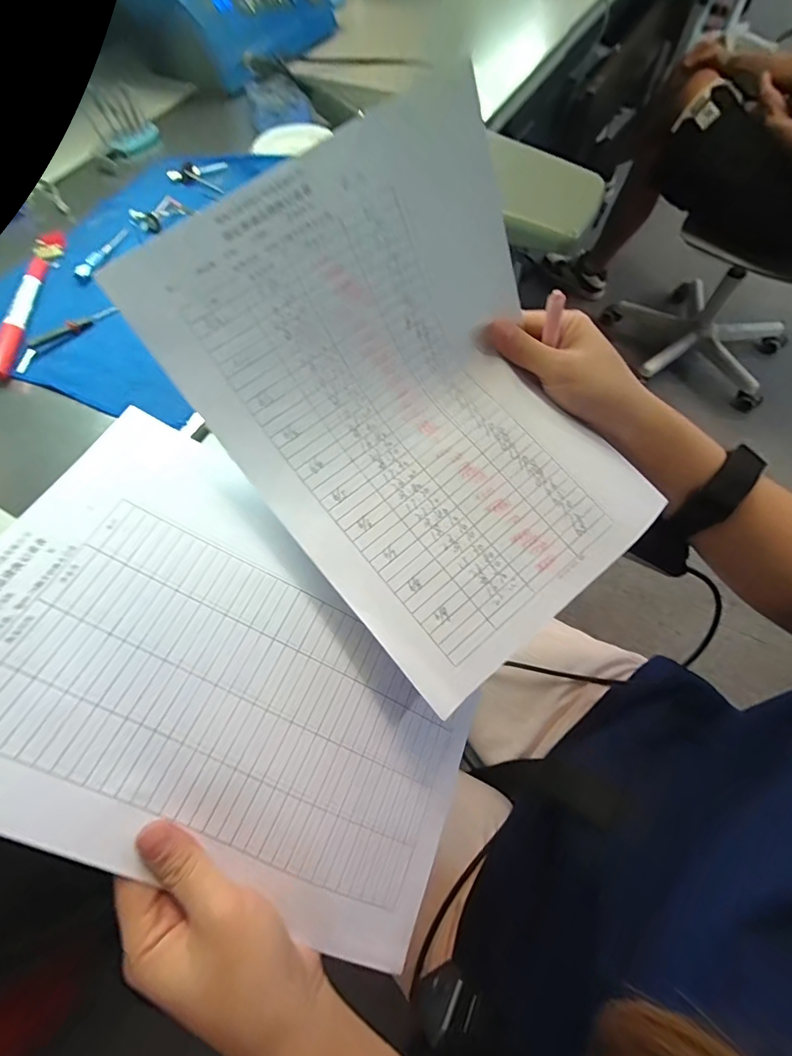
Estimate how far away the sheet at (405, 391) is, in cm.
24.8
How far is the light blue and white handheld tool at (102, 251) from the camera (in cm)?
39.4
